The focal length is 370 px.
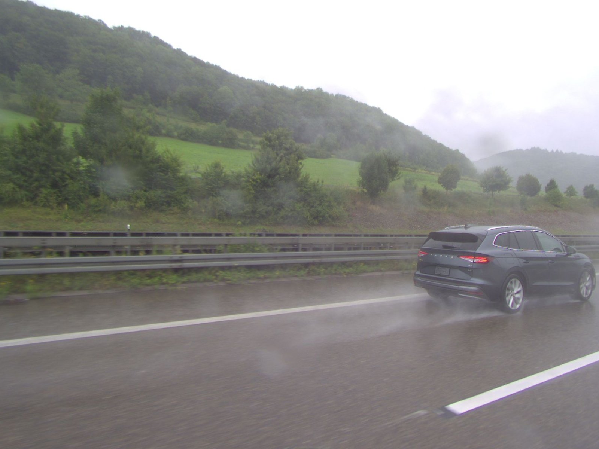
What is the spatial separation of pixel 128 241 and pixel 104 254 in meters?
0.60

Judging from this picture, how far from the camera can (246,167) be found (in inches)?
1448

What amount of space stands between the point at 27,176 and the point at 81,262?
25976 mm

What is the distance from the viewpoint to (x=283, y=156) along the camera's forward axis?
39827mm

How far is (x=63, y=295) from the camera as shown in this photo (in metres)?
8.02

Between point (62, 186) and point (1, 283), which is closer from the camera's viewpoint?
point (1, 283)

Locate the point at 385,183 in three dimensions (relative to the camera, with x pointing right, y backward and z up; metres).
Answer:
(10.95, -46.73, 5.06)

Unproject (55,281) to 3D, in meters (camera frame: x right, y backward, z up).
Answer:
(-5.21, -8.06, -1.18)

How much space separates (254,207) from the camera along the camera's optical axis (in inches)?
1380

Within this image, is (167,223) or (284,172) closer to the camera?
(167,223)

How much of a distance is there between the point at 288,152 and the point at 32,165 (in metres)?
23.5

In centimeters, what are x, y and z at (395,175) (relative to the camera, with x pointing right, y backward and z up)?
(1376, -5247, 680)

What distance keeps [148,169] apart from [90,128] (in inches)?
214

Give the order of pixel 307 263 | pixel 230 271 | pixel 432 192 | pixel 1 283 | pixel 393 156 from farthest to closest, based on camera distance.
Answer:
pixel 432 192
pixel 393 156
pixel 307 263
pixel 230 271
pixel 1 283

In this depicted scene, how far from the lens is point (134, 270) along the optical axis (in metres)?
8.85

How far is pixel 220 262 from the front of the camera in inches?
377

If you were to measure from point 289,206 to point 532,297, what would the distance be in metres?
29.8

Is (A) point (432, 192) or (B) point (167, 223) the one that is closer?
(B) point (167, 223)

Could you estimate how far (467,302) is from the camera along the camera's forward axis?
5.72 m

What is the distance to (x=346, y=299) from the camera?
6221mm

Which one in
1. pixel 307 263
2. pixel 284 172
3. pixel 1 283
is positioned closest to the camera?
pixel 1 283

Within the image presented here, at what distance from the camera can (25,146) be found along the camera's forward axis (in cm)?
2863

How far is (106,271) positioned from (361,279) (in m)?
5.97
